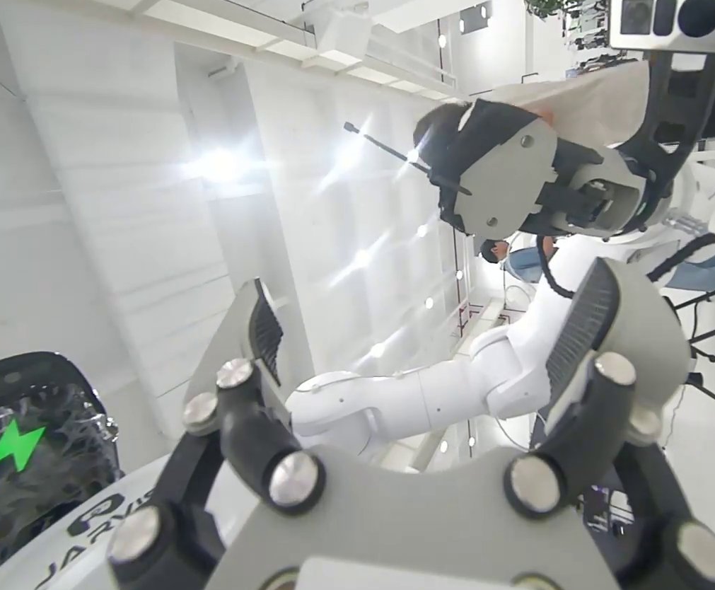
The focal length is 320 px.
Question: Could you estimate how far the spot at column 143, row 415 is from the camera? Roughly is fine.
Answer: 4.8 m

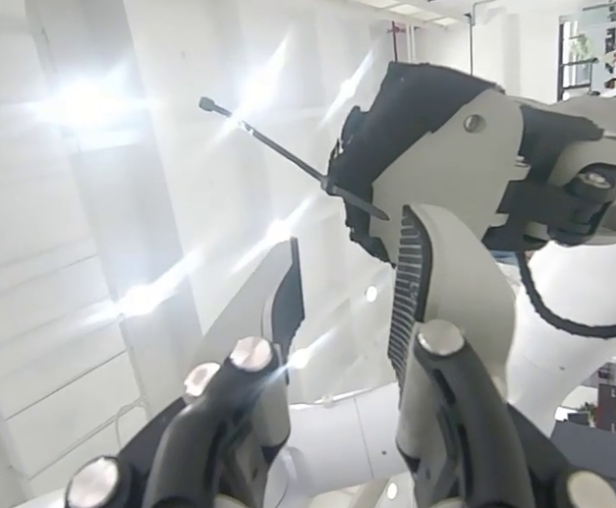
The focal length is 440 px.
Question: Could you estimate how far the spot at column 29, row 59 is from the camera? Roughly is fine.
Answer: 4.2 m

